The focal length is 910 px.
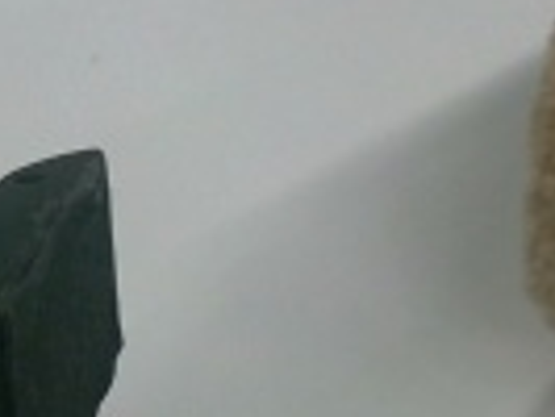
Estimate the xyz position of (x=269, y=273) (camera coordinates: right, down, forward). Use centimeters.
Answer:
(-0.2, 1.6, 22.1)

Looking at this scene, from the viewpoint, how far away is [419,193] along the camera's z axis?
241 millimetres

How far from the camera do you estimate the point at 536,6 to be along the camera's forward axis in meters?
0.300

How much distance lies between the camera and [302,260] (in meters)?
0.224

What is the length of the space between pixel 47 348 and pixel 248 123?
0.571 feet

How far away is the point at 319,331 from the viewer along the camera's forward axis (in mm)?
211

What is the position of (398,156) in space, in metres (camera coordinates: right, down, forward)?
(0.033, -0.014, 0.250)

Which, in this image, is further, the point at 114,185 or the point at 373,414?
the point at 114,185

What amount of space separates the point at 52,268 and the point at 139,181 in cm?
15.2

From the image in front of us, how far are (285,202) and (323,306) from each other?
1.32 inches

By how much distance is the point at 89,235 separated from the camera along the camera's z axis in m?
0.099

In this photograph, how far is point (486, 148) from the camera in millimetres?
255

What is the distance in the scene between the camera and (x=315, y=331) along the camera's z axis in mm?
211

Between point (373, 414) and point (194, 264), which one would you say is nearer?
point (373, 414)

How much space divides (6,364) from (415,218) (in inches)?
6.66

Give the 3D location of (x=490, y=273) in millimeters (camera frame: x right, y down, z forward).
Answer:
(53, 16, 225)

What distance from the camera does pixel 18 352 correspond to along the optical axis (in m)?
0.079

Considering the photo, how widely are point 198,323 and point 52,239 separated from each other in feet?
0.406

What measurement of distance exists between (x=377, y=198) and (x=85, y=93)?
0.290ft

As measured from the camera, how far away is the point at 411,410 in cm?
19.8
